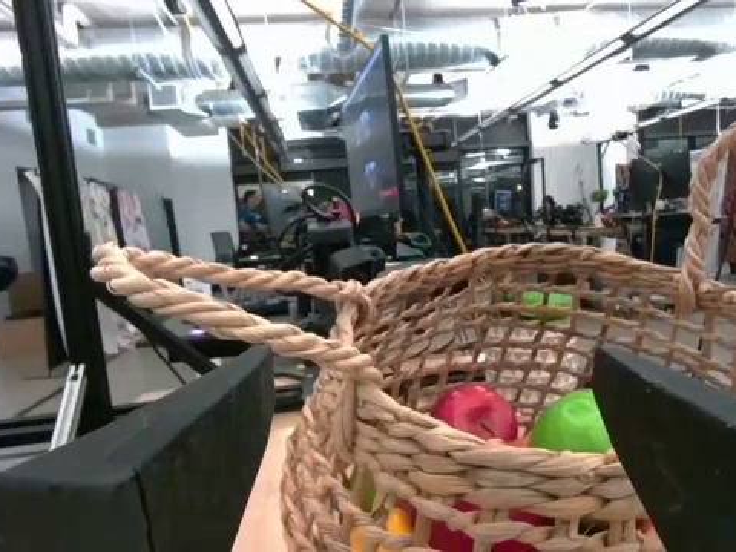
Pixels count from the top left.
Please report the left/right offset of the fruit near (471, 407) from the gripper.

right 53 mm

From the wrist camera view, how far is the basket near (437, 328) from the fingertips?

308 mm

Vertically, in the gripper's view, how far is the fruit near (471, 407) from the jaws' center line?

down 192 mm

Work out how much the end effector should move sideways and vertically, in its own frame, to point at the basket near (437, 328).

right 24 mm, down 128 mm

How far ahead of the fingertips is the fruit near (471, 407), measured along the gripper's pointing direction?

261 mm

